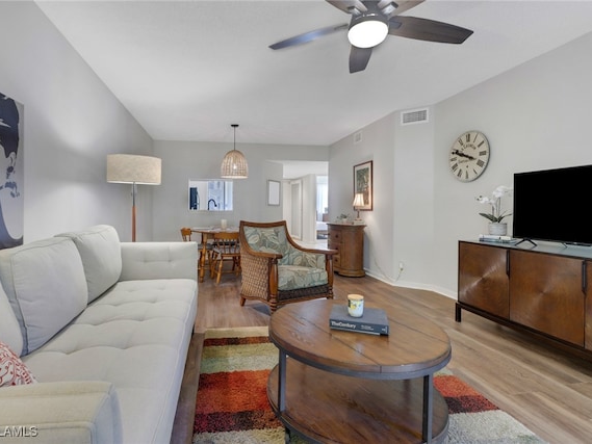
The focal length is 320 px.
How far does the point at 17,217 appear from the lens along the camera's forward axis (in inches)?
74.0

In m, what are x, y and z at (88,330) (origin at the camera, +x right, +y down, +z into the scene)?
(-0.95, 0.50, 1.47)

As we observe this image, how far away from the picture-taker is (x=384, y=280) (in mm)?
4637

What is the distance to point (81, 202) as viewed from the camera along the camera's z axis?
2.85 metres

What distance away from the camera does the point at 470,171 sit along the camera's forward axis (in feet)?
11.4

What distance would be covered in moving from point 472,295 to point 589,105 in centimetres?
175

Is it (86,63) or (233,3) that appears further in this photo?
(86,63)

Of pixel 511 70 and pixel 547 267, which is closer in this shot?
pixel 547 267

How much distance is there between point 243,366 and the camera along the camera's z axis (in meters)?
2.03

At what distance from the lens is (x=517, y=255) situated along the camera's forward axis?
94.7 inches

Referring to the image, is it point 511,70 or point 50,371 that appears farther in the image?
point 511,70

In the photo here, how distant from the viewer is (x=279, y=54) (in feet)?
9.00

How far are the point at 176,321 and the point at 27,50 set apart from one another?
1.95 metres

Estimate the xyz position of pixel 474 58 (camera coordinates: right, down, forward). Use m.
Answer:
(1.60, -1.46, 2.82)

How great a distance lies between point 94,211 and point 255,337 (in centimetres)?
208

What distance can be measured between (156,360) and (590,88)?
11.2 feet

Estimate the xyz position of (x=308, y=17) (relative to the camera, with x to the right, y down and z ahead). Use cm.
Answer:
(9, -142, 219)

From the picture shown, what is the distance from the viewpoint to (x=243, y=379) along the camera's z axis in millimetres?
1885

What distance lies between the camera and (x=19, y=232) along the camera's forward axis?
6.25ft

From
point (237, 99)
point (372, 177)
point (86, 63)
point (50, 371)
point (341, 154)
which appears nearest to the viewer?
point (50, 371)

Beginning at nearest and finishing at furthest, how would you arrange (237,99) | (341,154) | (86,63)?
(86,63) < (237,99) < (341,154)

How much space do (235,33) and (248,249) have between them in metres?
1.89

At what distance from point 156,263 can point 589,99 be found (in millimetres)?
3609
